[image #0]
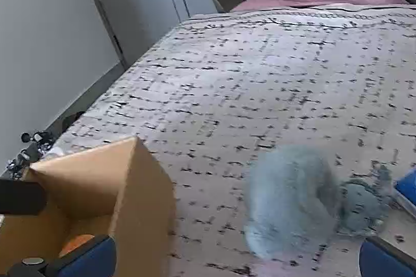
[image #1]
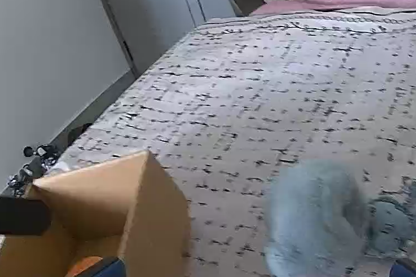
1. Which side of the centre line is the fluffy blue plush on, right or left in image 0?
Right
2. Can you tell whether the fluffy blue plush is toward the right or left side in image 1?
Right
